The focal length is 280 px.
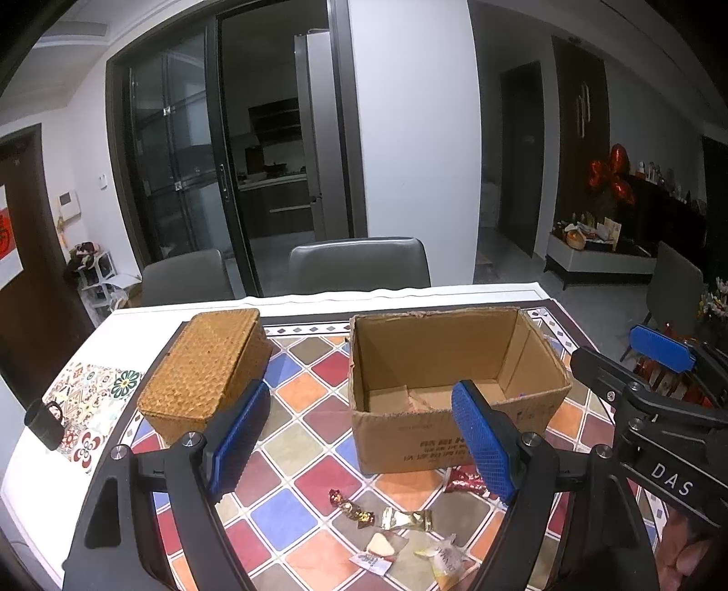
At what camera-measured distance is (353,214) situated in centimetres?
132.8

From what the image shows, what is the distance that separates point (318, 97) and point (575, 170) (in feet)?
7.04

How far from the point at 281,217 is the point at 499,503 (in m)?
3.44

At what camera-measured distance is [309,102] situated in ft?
3.93

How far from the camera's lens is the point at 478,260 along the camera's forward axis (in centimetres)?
188.6

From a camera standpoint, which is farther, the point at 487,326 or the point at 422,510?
the point at 487,326

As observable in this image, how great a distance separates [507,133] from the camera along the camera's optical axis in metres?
2.48

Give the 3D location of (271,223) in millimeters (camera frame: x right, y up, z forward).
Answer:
(-1106, 1055, 3234)

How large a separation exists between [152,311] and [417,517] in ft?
2.96

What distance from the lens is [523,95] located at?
6.204ft

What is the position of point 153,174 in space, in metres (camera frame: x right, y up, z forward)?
(-1.290, 0.840, 1.236)

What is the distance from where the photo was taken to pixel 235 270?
64.19 inches

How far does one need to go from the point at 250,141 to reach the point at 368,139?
2703 mm

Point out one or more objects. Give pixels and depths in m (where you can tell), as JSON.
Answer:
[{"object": "dining table", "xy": [137, 328], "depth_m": 0.646}, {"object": "red-wrapped chocolate", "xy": [464, 481], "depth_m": 0.273}, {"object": "closed wicker basket", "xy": [205, 364], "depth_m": 0.376}, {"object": "dark twisted candy", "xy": [351, 505], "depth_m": 0.264}, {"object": "gold-wrapped candy", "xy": [405, 518], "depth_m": 0.249}, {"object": "open cardboard box", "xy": [455, 437]}]

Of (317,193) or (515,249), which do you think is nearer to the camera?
(317,193)

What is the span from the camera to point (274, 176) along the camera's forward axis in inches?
121.21

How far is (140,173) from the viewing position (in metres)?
1.22

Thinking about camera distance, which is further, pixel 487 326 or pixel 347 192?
pixel 347 192
